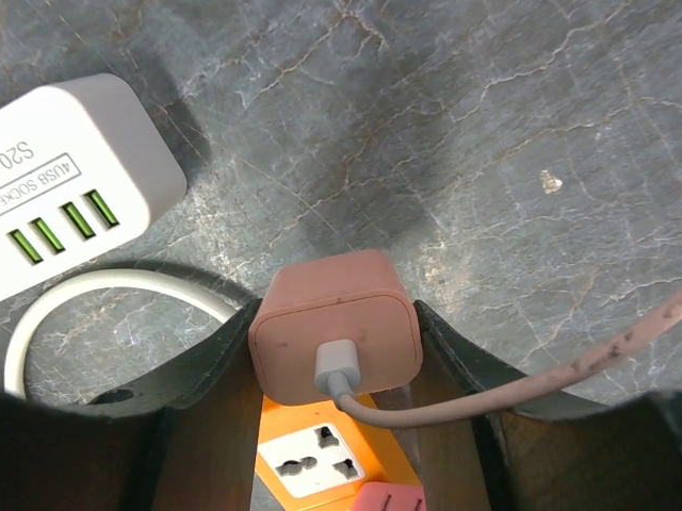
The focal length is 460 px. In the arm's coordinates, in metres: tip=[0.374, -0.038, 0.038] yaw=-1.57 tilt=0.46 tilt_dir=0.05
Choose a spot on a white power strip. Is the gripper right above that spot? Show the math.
White power strip: pixel (51, 181)
Where the gripper would land: (338, 308)
Error right in the picture ≈ -0.085 m
Error up in the picture ≈ 0.042 m
Picture right, in the arm's axes = (cos(yaw), sin(yaw)) = (cos(-1.57), sin(-1.57)) = (0.001, -1.000)
Picture up, in the arm's axes = (-sin(yaw), cos(yaw)) = (1.000, 0.001)
Move = error right × picture right + error up × picture up = -0.085 × (0.001, -1.000) + 0.042 × (1.000, 0.001) = (0.042, 0.085) m
Goal = tip + move = (0.374, -0.038) + (0.042, 0.085) = (0.416, 0.047) m
Distance to move = √(0.042² + 0.085²) = 0.095 m
Lined up (within 0.02 m)? 0.095 ≥ 0.02, so no
